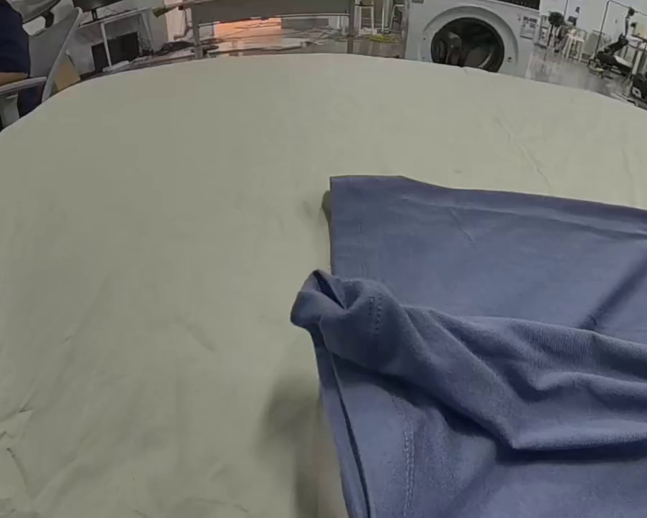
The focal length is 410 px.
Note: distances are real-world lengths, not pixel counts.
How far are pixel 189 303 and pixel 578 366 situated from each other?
0.738 ft

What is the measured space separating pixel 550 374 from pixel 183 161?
38.4 cm

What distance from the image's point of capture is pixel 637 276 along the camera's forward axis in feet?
0.815

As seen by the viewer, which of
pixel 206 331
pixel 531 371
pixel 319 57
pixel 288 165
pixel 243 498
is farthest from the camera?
pixel 319 57

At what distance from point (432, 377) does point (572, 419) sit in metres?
0.077

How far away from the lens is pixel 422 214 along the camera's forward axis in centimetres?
30.0

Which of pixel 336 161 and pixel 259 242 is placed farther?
pixel 336 161

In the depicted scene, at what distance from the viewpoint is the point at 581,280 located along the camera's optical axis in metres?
0.244

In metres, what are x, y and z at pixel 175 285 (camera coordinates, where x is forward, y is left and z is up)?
(0.253, 0.095, -0.013)

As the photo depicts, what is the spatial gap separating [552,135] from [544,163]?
0.422 feet

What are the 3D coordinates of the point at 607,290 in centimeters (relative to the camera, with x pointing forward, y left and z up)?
(23.2, -19.1, -1.1)

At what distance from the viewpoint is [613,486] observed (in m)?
0.134

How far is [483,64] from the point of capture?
1895 mm

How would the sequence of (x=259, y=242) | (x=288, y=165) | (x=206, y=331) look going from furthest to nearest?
(x=288, y=165)
(x=259, y=242)
(x=206, y=331)

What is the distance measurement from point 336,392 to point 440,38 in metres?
2.064

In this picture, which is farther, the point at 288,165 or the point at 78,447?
the point at 288,165

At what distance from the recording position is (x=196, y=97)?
631 millimetres

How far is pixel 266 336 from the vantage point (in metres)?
0.216

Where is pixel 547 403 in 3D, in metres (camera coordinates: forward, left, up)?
(0.170, -0.110, -0.067)

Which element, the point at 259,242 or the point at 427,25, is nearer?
the point at 259,242

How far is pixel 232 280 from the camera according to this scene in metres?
0.254

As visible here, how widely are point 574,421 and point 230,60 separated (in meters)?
0.970

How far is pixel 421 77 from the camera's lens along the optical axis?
0.722m
